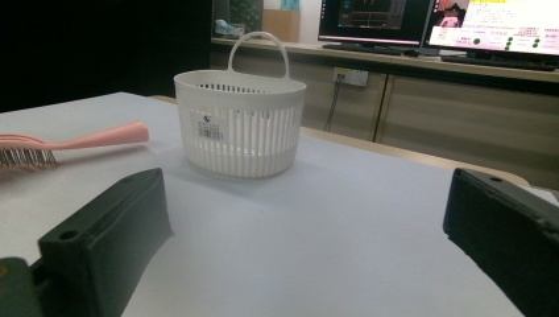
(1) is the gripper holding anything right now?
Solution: no, it's empty
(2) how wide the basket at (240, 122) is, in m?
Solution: About 0.15 metres across.
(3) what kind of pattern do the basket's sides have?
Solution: vertical slats with narrow gaps
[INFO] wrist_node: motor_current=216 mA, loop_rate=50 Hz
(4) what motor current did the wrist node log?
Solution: It logged a motor current of 216 mA.
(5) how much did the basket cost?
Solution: Can't tell the price from the photo.
